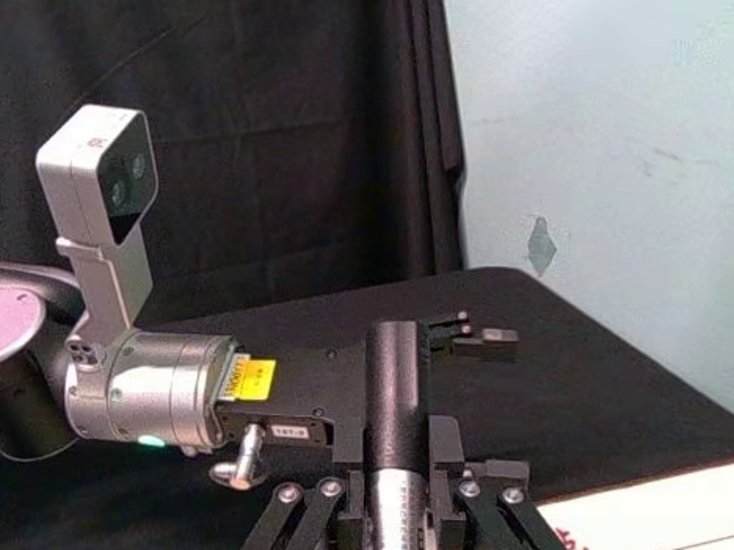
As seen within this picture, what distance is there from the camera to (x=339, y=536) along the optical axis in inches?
5.29

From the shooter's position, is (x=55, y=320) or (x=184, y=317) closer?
(x=55, y=320)

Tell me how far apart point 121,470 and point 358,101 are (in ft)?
2.167

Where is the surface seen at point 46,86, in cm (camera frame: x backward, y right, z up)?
(-79.5, -42.2, 24.8)

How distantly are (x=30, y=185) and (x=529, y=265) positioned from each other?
672 mm

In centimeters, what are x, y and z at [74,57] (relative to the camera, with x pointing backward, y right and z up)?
(-79.7, -38.7, 28.9)

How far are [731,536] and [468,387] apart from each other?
0.758 ft

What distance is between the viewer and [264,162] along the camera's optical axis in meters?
0.932

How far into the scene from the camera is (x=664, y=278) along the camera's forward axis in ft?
1.764

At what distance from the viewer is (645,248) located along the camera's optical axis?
55.5cm

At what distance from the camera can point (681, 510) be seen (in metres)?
0.384

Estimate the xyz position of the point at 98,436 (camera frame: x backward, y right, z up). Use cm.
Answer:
(-32.2, -13.9, -8.3)

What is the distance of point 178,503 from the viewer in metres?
0.443

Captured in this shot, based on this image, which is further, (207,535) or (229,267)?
(229,267)

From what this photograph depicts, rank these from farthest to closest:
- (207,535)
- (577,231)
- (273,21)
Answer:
(273,21), (577,231), (207,535)

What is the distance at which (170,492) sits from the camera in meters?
0.457

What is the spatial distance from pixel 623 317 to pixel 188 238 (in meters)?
0.612

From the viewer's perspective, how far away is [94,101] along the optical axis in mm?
821

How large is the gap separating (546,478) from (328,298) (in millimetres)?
402

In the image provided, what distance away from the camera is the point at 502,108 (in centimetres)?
78.4

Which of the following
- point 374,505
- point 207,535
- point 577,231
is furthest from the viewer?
point 577,231

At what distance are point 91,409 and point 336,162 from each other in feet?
2.335
